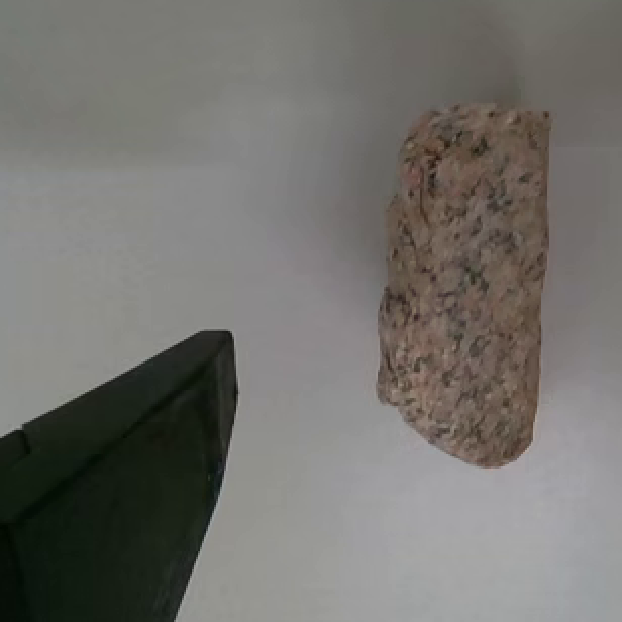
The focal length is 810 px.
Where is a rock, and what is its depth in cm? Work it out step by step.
Location: (469, 206)
Edges: (453, 455), (474, 105)
Size in the image = sqrt((474 - 453)^2 + (455 - 105)^2) = 351 px
Actual size ≈ 5.6 cm
Distance = focal length * actual size / size in the image = 810 * 5.6 / 351 = 12.9 cm
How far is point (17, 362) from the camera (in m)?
0.158
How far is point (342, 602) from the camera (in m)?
0.174
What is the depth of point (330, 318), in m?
0.158
